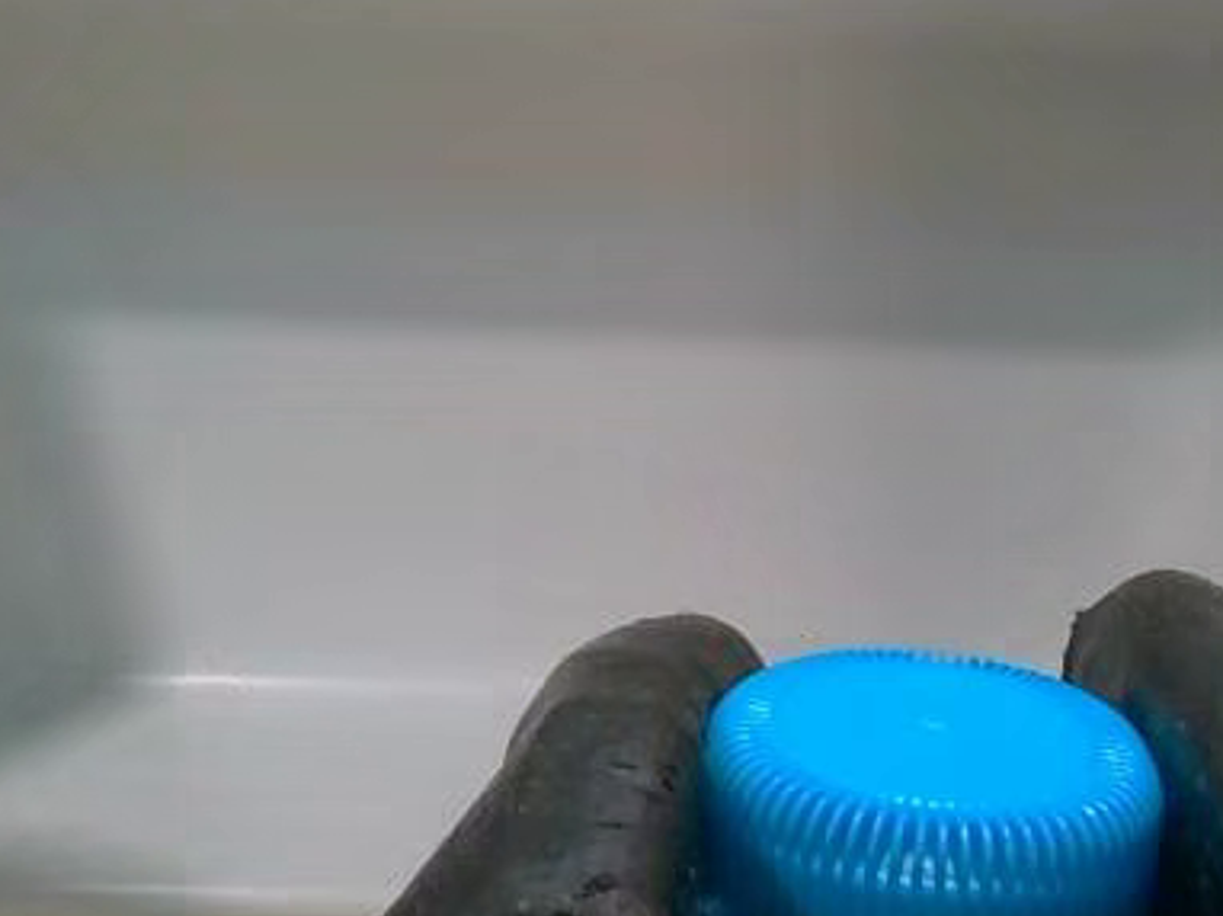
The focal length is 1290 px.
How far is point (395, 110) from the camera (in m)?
0.23
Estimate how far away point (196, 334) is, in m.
0.27
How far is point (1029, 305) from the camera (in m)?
0.26
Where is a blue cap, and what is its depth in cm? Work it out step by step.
Pixel: (933, 824)
Opposite edges: (709, 859), (1154, 859)
Apparent size = 1154 - 709 = 445 px
Real size ~ 2.6 cm
Depth = focal length * real size / apparent size = 1290 * 2.6 / 445 = 7.5 cm
